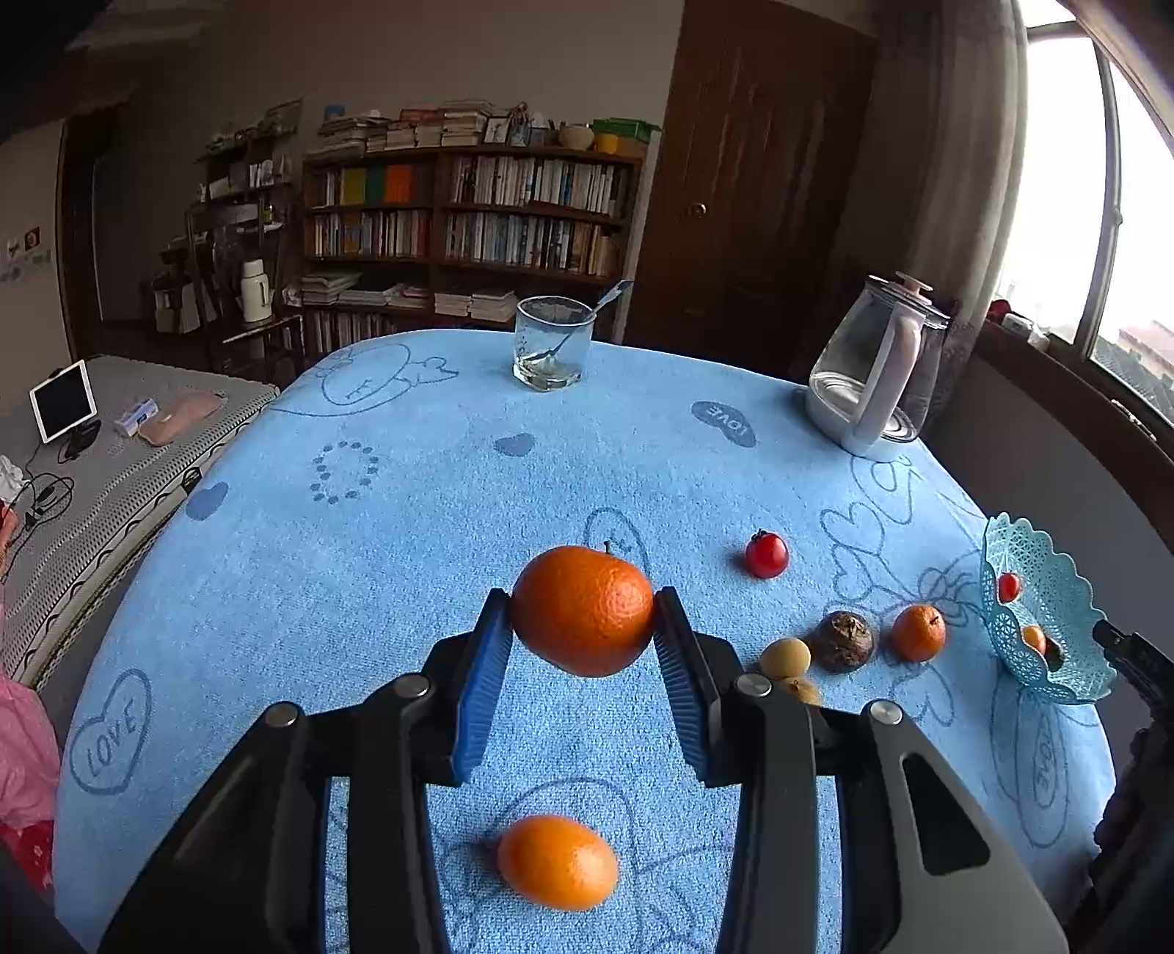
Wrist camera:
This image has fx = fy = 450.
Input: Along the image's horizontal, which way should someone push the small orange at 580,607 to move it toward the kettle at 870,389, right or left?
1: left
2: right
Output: 2
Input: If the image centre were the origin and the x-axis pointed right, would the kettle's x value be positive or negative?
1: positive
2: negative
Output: 1
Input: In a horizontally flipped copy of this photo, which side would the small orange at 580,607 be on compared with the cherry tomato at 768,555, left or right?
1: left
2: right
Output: 2
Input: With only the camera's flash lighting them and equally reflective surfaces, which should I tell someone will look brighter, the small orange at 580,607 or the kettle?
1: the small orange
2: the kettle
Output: 1
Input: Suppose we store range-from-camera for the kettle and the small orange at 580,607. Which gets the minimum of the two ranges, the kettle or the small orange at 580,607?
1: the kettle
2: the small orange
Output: 2
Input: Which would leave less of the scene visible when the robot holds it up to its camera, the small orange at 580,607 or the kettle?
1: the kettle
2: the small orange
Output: 1
